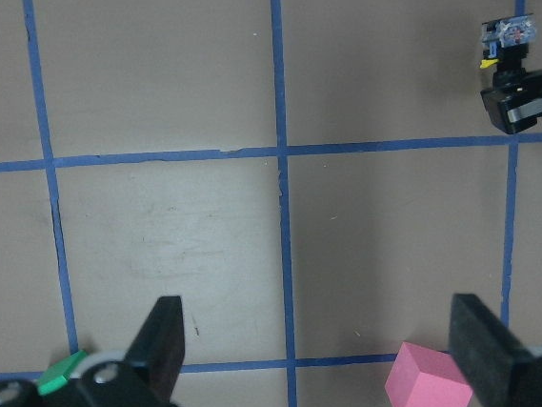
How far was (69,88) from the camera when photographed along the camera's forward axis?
0.445m

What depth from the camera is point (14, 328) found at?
496 mm

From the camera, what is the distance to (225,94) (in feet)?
1.459

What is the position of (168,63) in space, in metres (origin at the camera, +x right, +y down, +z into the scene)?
(-0.101, -0.138, 0.439)

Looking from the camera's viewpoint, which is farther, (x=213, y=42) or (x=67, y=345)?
(x=67, y=345)

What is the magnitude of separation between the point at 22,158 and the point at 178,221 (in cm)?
16.9

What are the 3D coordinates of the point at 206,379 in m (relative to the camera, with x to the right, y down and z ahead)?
(-0.073, 0.198, 0.506)

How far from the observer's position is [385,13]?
42.9 cm

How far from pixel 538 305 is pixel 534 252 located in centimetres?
6.2

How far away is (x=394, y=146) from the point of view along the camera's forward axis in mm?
453

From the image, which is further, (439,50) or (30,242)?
(30,242)

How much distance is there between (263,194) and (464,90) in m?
0.230

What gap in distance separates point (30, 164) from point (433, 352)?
47.3 cm

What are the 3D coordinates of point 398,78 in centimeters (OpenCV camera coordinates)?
(12.8, -12.5, 44.0)

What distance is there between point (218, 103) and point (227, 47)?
55 mm

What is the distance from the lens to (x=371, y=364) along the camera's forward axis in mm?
501

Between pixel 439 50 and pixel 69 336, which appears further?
pixel 69 336

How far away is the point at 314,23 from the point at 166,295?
1.052 feet

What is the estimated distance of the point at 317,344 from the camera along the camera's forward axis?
0.496m

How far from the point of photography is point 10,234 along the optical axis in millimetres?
475

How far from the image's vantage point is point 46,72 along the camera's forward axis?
0.442 m
